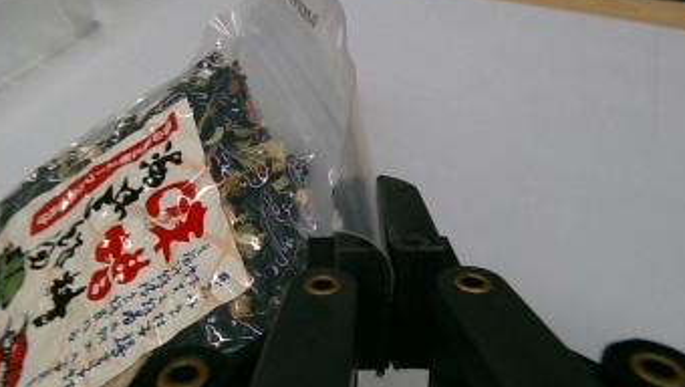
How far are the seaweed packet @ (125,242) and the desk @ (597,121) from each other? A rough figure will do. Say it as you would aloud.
twenty-three centimetres

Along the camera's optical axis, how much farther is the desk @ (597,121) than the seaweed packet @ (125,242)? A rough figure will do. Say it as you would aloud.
nine centimetres

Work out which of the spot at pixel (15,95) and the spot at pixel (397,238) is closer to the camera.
the spot at pixel (397,238)

